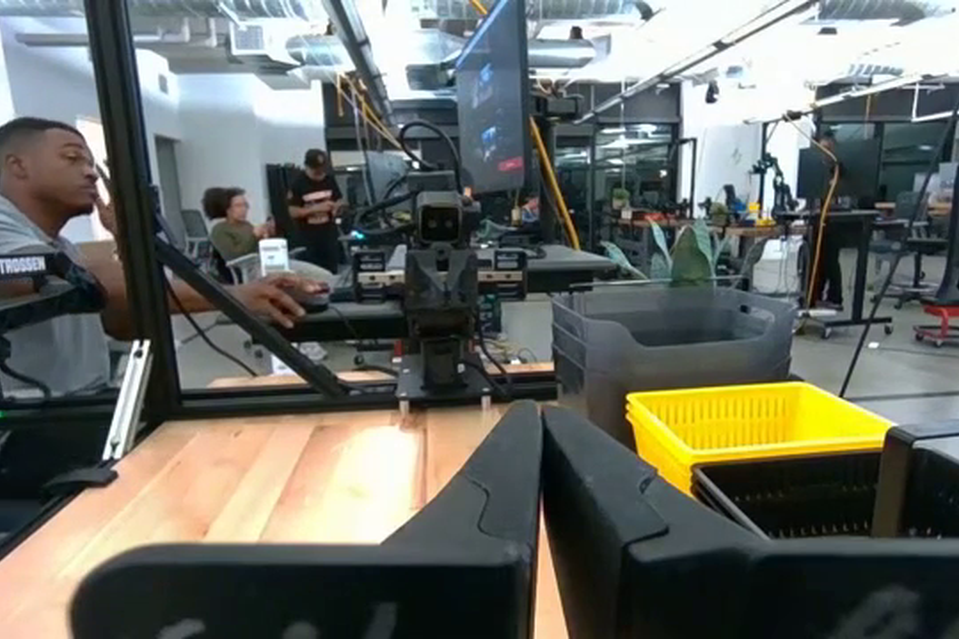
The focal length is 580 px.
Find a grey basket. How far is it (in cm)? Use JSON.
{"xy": [613, 361], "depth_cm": 54.8}
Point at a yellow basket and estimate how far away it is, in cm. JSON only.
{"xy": [768, 419], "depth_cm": 48.5}
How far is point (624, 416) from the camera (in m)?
0.558
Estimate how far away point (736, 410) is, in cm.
48.1
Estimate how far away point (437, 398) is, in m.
0.744
